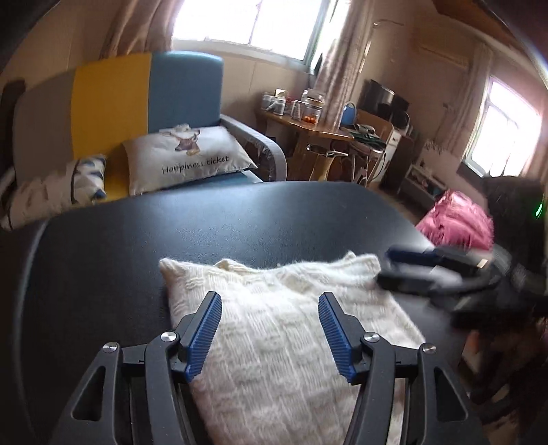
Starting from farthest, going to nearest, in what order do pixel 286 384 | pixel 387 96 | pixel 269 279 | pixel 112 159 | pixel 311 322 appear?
pixel 387 96 > pixel 112 159 > pixel 269 279 > pixel 311 322 > pixel 286 384

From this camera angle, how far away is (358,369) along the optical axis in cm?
6.1

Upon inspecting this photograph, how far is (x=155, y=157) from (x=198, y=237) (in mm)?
558

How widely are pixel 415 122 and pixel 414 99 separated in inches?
12.73

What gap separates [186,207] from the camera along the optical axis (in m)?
0.35

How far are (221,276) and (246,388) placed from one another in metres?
0.11

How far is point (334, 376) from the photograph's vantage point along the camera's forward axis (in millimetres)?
128

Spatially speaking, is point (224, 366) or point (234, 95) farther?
point (234, 95)

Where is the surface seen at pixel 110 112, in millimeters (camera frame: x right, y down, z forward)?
(-676, -540, 578)

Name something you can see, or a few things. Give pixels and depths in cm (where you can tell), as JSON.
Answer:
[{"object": "black counter", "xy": [136, 239], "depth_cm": 27.4}, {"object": "wooden side table", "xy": [308, 129], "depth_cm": 101.6}, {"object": "pink garment", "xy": [456, 219]}, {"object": "cream knitted sweater", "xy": [274, 329], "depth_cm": 15.3}, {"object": "white cushion", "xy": [188, 154], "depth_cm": 72.3}, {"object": "sofa", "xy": [144, 96], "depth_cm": 63.8}]

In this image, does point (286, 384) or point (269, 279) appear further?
point (269, 279)

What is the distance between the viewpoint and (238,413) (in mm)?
106

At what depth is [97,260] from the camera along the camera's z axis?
227 millimetres

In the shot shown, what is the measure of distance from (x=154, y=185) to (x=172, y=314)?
63.9 centimetres

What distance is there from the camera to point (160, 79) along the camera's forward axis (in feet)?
2.10

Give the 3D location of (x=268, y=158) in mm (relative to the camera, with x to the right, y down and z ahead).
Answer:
(-2, -297, 741)

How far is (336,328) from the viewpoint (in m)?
0.09

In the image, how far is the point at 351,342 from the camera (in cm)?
7.2
